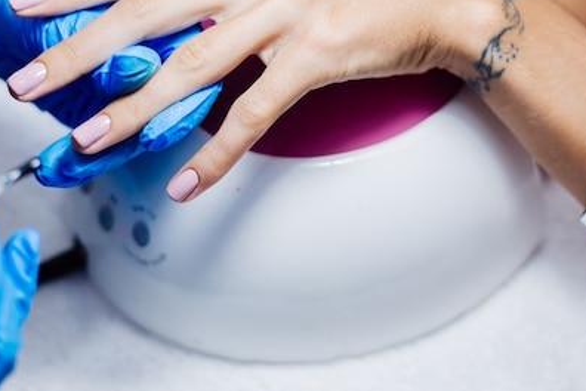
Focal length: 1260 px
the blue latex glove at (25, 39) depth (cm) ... 43.5
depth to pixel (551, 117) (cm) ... 43.8
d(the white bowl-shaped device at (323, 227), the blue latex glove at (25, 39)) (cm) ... 12.1
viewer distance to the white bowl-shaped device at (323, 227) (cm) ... 42.9
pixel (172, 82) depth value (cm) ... 40.7
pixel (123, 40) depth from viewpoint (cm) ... 41.6
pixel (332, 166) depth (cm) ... 43.0
